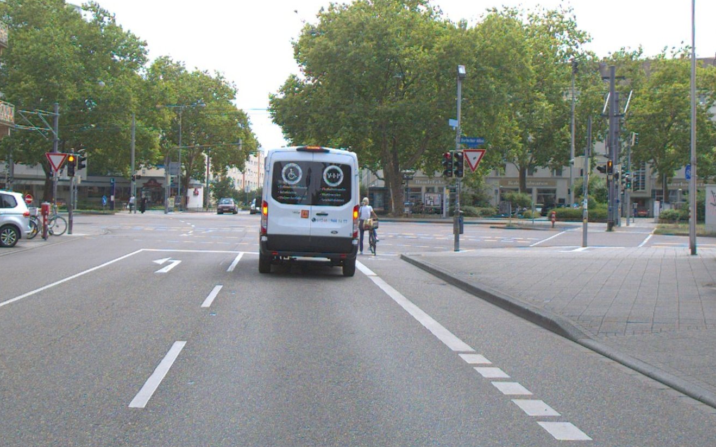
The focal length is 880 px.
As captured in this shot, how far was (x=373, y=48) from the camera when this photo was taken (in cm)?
7005

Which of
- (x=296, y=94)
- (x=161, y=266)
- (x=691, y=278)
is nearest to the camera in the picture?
(x=691, y=278)

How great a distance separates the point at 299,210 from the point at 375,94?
5896 centimetres

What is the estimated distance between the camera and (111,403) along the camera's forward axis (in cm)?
646

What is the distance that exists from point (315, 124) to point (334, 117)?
6497mm

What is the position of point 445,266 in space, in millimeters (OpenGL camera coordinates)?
(2021, -941, -20230)

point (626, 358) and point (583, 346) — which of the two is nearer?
point (626, 358)

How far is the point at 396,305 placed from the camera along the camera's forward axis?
43.3ft

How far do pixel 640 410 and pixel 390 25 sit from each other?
66351mm

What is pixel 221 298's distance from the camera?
13.4 m

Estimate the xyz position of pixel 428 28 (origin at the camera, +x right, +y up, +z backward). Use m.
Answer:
(5.74, 15.09, -70.82)

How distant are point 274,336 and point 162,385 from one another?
2.89 meters

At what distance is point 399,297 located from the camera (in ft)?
47.4

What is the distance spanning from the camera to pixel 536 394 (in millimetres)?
7186

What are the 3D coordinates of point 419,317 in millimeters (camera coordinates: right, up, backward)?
(829, -1206, -11888)

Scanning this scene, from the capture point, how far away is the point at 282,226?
17.3 metres

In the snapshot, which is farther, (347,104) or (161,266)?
(347,104)

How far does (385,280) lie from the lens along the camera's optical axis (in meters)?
17.6

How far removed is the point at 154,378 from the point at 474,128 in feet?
204

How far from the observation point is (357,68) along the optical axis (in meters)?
68.7

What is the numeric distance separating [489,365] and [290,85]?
6818 centimetres

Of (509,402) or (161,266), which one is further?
(161,266)

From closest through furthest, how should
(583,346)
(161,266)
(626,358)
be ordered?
(626,358)
(583,346)
(161,266)
